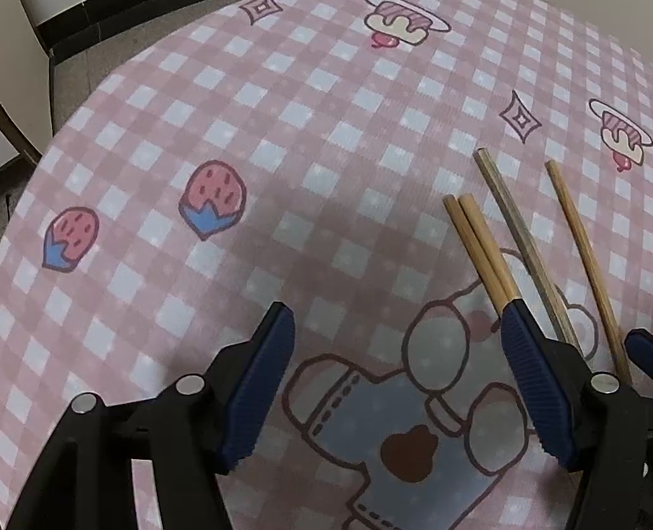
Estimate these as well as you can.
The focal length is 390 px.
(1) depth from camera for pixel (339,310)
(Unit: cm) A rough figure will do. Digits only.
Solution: 14
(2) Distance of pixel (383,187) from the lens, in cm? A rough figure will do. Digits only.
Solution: 16
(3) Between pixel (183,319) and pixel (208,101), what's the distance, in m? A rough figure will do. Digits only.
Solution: 0.09
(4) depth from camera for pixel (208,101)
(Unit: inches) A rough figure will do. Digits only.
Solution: 6
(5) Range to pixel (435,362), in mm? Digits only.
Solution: 136
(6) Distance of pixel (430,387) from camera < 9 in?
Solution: Yes
